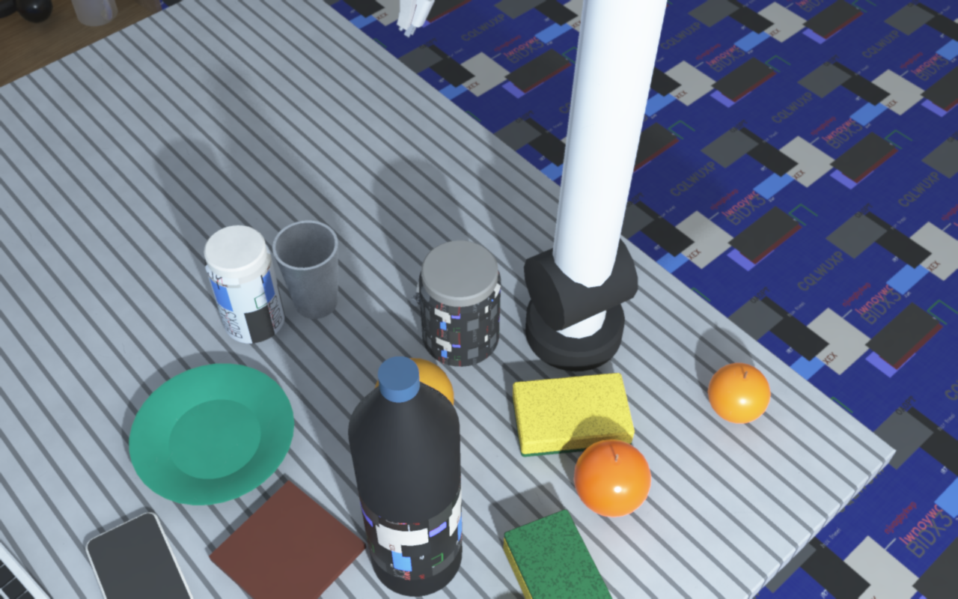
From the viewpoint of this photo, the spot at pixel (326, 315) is 119.1 centimeters away.
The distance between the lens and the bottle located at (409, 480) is 81.2 centimeters.
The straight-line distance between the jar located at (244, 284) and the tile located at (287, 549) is 26.9 centimeters.
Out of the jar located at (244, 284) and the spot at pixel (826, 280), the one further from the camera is the spot at pixel (826, 280).
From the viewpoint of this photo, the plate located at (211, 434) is 109.4 centimeters away.
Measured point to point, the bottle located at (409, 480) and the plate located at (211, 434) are 35.9 centimeters apart.
